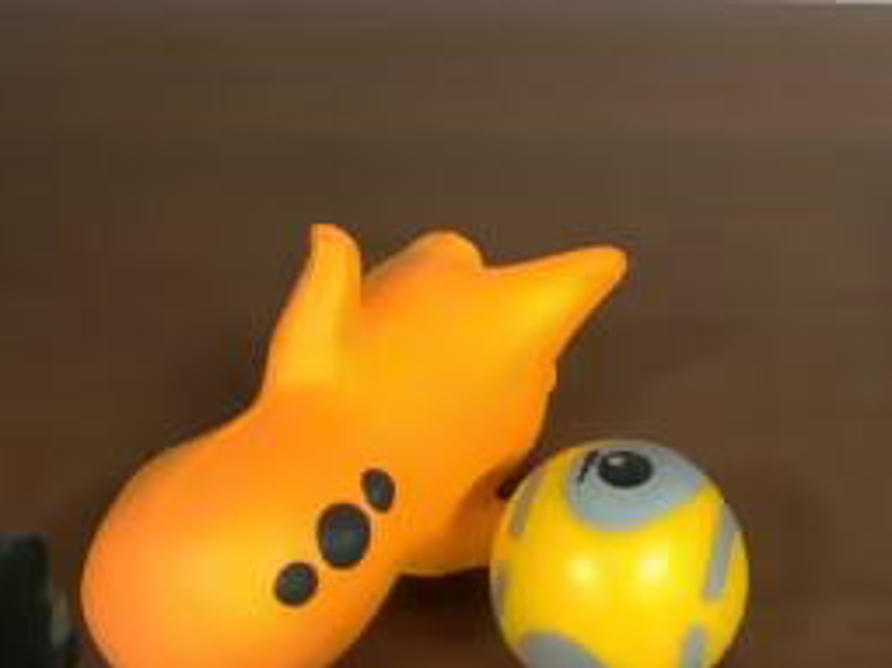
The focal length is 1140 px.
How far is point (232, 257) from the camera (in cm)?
41.8
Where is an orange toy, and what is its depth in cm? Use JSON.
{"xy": [327, 498], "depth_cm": 24.4}
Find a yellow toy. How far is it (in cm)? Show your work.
Position in the image: (617, 564)
Edges: (491, 573), (746, 573)
Apparent size = 746 − 491 = 255 px
Actual size ≈ 5.7 cm
Distance from the camera = focal length × actual size / apparent size = 1140 × 5.7 / 255 = 25.5 cm
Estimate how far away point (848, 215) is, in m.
0.438
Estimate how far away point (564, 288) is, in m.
0.310
